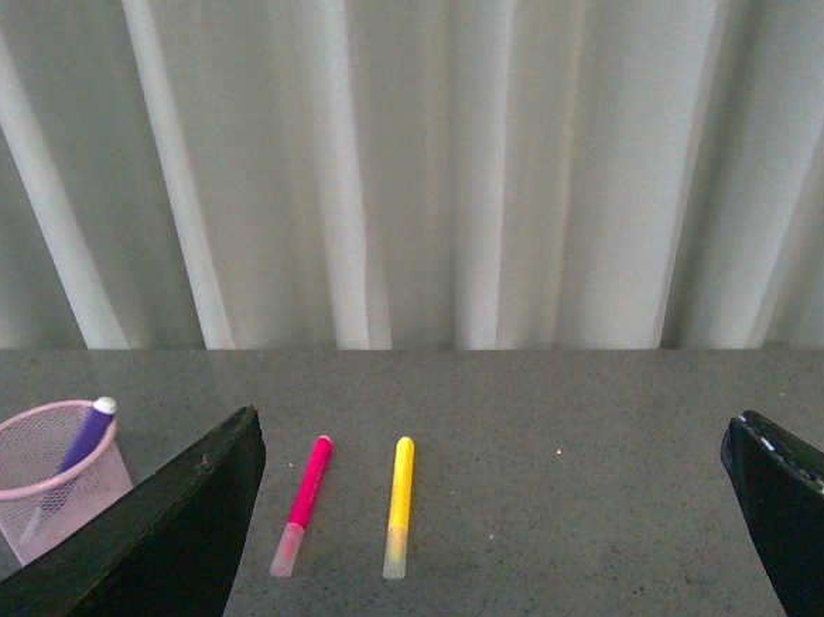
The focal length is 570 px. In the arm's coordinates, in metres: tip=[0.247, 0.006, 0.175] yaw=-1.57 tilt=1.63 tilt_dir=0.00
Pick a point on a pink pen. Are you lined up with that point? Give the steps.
Pink pen: at (304, 503)
Spot straight below the gripper: below the picture
Gap right in the picture ≈ -0.122 m
Gap up in the picture ≈ 0.243 m
Picture right, in the arm's axes = (cos(yaw), sin(yaw)) = (cos(-1.57), sin(-1.57)) = (0.001, -1.000)
Picture up, in the arm's axes = (-sin(yaw), cos(yaw)) = (1.000, 0.001)
Move = gap right × picture right + gap up × picture up = -0.122 × (0.001, -1.000) + 0.243 × (1.000, 0.001) = (0.243, 0.122) m
Goal = tip + move = (0.247, 0.006) + (0.243, 0.122) = (0.490, 0.128) m
Distance to move = √(0.243² + 0.122²) = 0.272 m
Lined up (within 0.02 m)? 0.272 ≥ 0.02, so no
